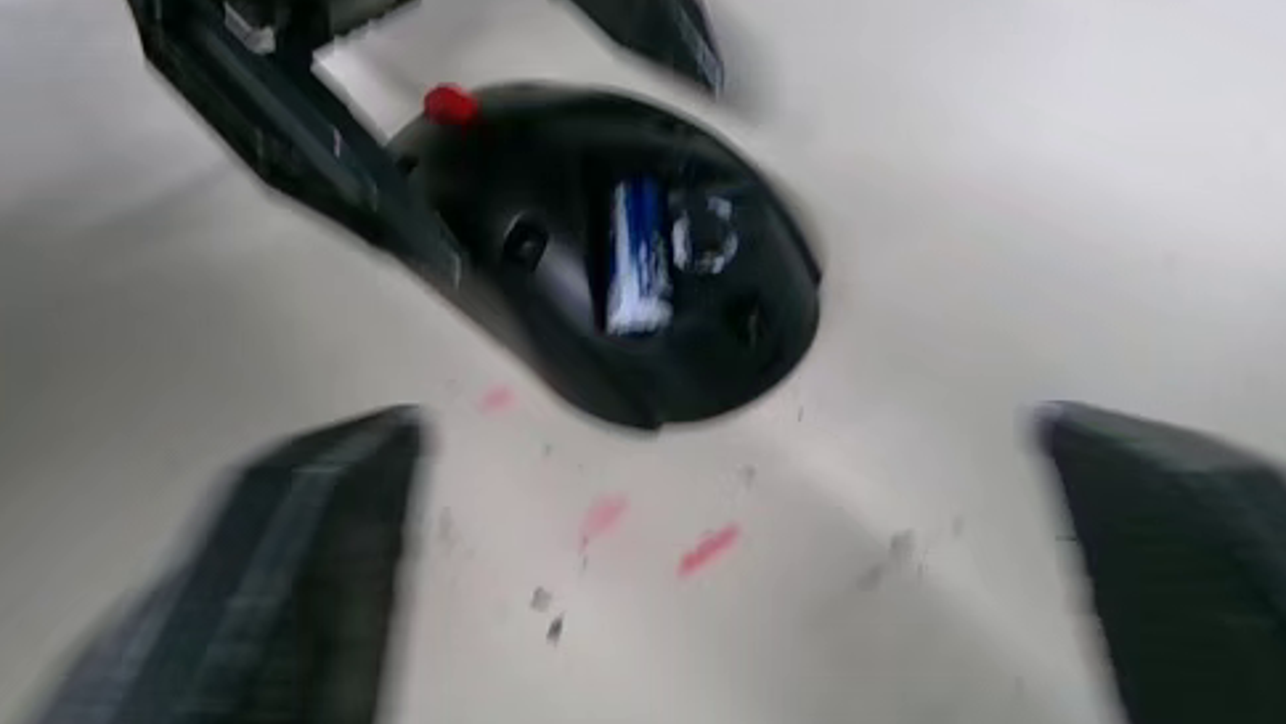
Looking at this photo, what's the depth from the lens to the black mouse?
~20.6 centimeters
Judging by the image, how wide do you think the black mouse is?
~6.0 centimeters
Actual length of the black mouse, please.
~9.5 centimeters
